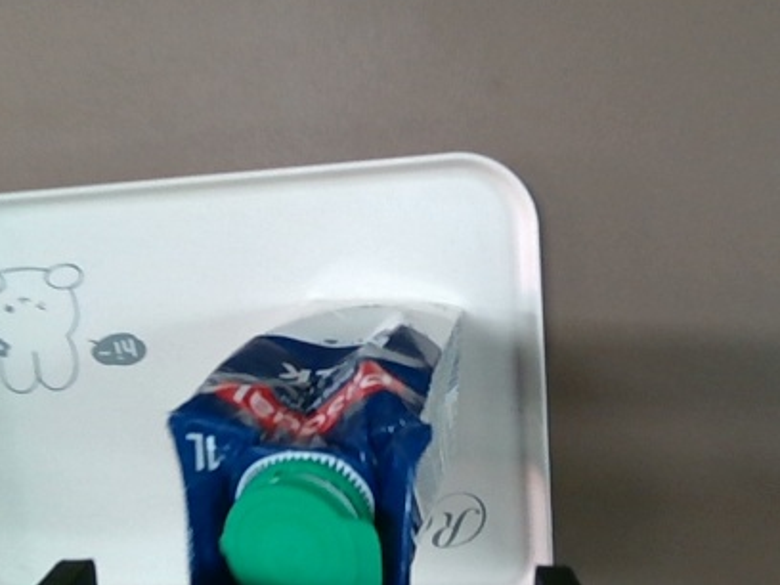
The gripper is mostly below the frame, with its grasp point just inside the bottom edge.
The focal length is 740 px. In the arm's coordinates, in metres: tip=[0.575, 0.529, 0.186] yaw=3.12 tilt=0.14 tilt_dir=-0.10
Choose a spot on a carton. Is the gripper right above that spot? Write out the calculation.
Carton: pixel (310, 427)
Where the gripper would land: (323, 583)
Gap right in the image: about -0.002 m
Gap up in the image: about 0.035 m
Image right, in the arm's axes = (cos(yaw), sin(yaw)) = (cos(3.12), sin(3.12)) = (-1.000, 0.022)
Image up, in the arm's axes = (-sin(yaw), cos(yaw)) = (-0.022, -1.000)
Move = gap right * image right + gap up * image up = -0.002 * (-1.000, 0.022) + 0.035 * (-0.022, -1.000) = (0.001, -0.035) m
Goal = tip + move = (0.575, 0.529) + (0.001, -0.035) = (0.576, 0.494) m
Distance to move = sqrt(0.001^2 + (-0.035)^2) = 0.035 m
Lined up (within 0.02 m)? 0.035 >= 0.02, so no
